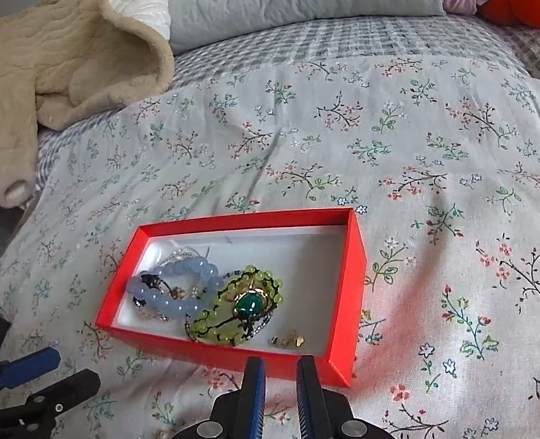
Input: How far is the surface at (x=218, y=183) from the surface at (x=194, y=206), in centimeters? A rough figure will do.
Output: 4 cm
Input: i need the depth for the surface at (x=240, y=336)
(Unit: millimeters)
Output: 171 mm
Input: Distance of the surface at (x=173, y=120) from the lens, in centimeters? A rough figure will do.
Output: 47 cm
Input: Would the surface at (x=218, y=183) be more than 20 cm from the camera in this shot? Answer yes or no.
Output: yes
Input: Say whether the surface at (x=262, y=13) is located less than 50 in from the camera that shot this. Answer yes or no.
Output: yes
